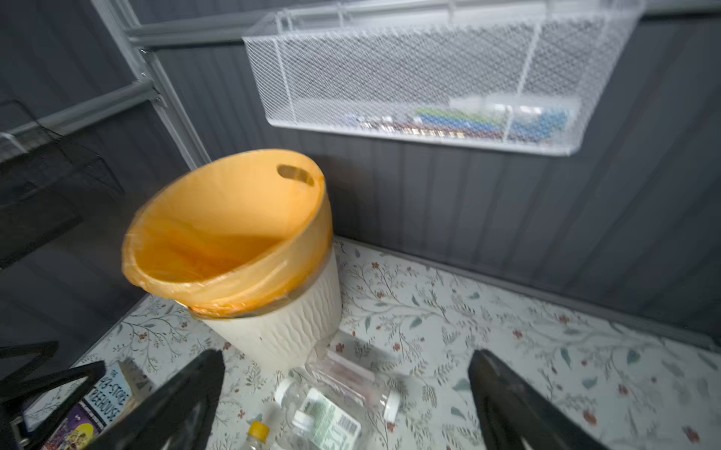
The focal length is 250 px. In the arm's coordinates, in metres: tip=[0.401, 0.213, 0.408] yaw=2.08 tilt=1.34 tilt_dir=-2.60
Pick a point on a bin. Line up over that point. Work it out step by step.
Bin: pixel (226, 246)
Going straight down, the gripper lands: below the image
Error right in the image ≈ -0.257 m
Error up in the image ≈ 0.284 m
Image right, in the arm's axes = (cos(yaw), sin(yaw)) = (cos(2.08), sin(2.08)) = (-0.487, 0.873)
Image up, in the arm's axes = (-sin(yaw), cos(yaw)) = (-0.873, -0.487)
Move = error right * image right + error up * image up = -0.257 * (-0.487, 0.873) + 0.284 * (-0.873, -0.487) = (-0.123, -0.363) m
Goal = tip + move = (0.401, 0.213) + (-0.123, -0.363) = (0.278, -0.150) m
Distance to move = sqrt((-0.123)^2 + (-0.363)^2) = 0.383 m
Already lined up (within 0.02 m)? 0.383 >= 0.02, so no
